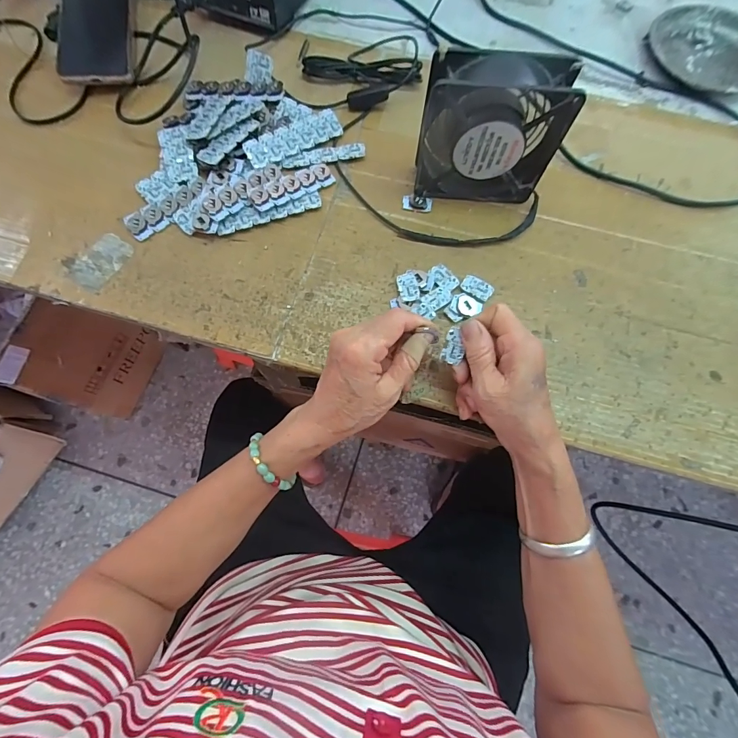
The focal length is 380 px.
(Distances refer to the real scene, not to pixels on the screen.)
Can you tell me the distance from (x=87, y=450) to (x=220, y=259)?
100.9cm

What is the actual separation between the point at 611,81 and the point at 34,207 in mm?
660

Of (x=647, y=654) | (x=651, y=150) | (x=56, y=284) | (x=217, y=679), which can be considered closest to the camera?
(x=217, y=679)

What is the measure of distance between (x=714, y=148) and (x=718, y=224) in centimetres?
9.6

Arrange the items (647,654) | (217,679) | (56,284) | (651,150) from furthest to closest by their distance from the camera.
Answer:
(647,654) → (651,150) → (56,284) → (217,679)

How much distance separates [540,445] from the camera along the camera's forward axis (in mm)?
280

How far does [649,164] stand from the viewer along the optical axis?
41.4 centimetres

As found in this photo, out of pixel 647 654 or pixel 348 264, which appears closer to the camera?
pixel 348 264

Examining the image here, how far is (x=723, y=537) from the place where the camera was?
1.054 m

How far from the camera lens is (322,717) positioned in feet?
0.712

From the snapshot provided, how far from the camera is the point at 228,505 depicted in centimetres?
30.8

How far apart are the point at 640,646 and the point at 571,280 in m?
1.111

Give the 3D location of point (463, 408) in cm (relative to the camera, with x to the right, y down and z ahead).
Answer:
(7.8, 3.3, 31.4)

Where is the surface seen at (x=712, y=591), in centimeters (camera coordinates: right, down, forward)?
(91.9, 59.4, 101.1)

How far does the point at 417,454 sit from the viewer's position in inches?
42.59

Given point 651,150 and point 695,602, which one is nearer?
point 651,150

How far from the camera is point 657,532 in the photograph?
1044 mm

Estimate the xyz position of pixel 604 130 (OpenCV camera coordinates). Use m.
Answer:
(0.264, -0.268, 0.424)

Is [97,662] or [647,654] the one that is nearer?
[97,662]

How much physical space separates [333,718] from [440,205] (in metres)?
0.423

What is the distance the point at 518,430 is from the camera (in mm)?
278

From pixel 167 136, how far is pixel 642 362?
1.696 feet

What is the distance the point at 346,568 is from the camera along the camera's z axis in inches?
16.71
